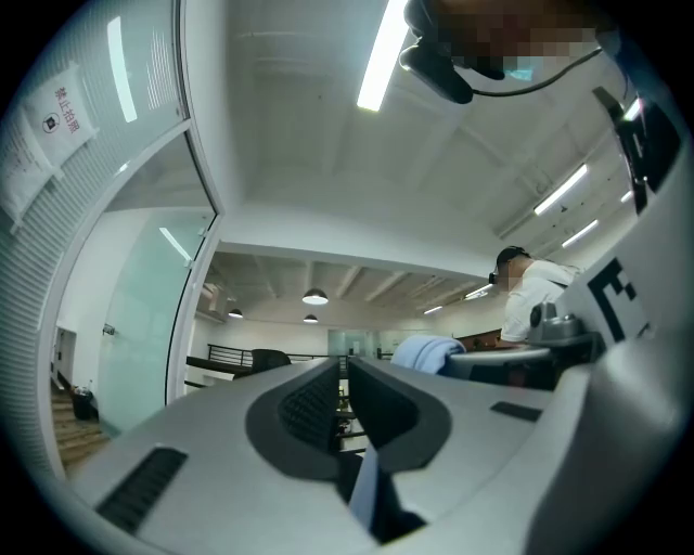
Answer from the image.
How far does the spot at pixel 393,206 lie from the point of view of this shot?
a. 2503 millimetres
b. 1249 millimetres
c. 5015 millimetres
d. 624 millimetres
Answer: a
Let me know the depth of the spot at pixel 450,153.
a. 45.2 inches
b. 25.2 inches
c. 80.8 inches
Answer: c
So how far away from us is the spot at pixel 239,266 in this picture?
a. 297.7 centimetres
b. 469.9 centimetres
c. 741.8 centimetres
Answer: b
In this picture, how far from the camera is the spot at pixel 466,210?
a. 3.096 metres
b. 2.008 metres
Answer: a
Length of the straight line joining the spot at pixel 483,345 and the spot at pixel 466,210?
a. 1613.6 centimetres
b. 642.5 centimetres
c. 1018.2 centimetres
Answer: b
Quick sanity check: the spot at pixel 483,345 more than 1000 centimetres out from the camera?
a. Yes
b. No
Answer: b
